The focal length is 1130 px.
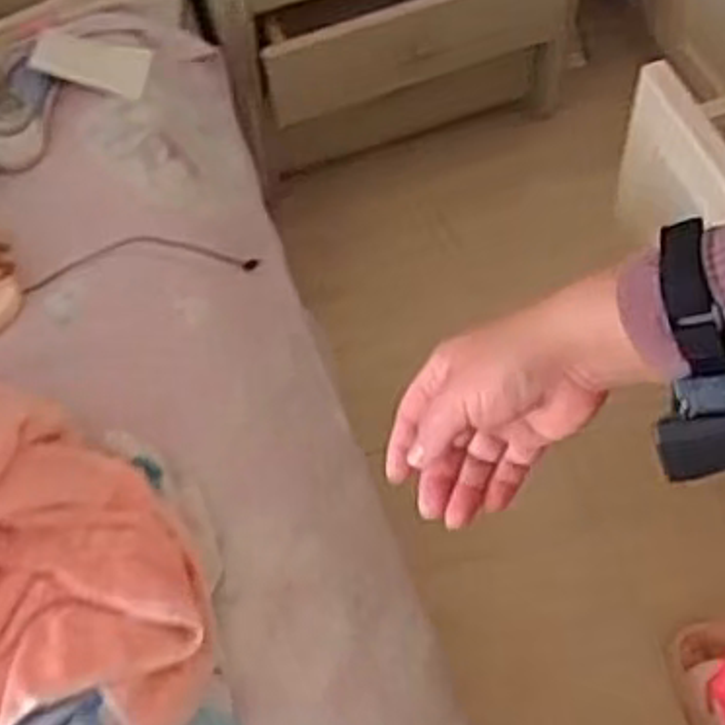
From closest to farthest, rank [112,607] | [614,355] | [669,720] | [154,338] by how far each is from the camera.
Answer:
[614,355] < [112,607] < [154,338] < [669,720]

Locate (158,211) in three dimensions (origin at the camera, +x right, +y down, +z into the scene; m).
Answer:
(-0.208, -0.154, 1.138)

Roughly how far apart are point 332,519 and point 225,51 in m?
0.611

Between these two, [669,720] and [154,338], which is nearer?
[154,338]

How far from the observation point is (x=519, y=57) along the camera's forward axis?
1.546 meters

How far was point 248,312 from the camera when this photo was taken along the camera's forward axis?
1108 millimetres

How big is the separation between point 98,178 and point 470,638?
2.203 feet

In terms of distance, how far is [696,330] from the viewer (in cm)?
51.5

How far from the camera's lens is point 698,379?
51.6cm

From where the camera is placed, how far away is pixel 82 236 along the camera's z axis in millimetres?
1096

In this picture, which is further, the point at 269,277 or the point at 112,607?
the point at 269,277

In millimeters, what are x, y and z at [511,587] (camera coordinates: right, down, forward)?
(175, 265, 1359)

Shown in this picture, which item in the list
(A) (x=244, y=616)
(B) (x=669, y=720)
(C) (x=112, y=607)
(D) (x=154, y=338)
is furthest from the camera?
(B) (x=669, y=720)

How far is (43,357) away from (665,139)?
60.2 centimetres

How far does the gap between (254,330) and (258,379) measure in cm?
5.9

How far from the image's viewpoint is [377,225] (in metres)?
1.592

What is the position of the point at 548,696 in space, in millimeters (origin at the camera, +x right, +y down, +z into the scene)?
(207, 374, 1299)

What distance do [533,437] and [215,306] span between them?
20.48 inches

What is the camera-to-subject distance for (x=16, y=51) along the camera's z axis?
1189 mm

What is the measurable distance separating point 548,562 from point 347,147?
625 millimetres

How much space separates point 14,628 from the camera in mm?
786

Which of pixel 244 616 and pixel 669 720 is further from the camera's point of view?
pixel 669 720

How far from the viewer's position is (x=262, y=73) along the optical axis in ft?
4.392
